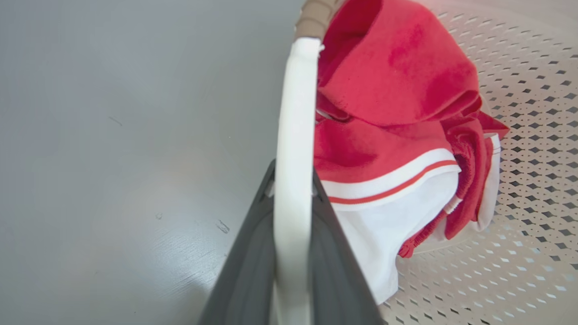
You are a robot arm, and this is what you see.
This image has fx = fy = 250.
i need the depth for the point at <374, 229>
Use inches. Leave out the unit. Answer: 5.4
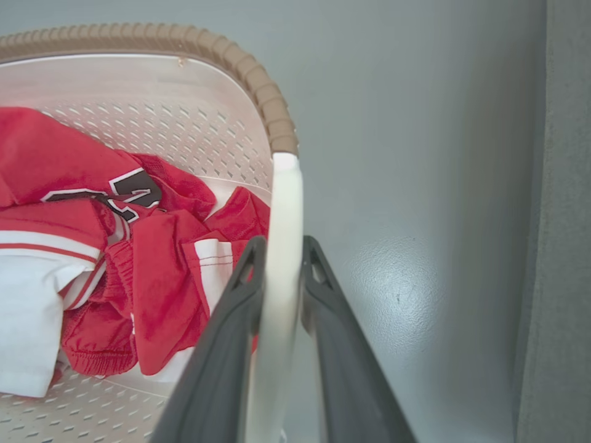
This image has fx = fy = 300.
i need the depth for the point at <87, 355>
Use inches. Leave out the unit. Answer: 8.2
